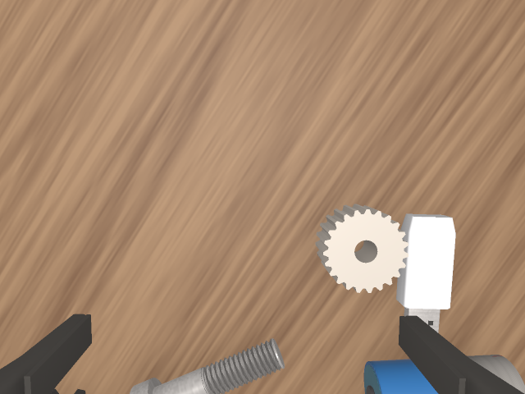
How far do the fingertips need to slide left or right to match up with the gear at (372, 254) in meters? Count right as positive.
0.046
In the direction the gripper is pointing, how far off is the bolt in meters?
0.019
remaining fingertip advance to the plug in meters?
0.022
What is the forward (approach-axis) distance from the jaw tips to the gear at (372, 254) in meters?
0.019
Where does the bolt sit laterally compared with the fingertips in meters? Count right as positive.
-0.009
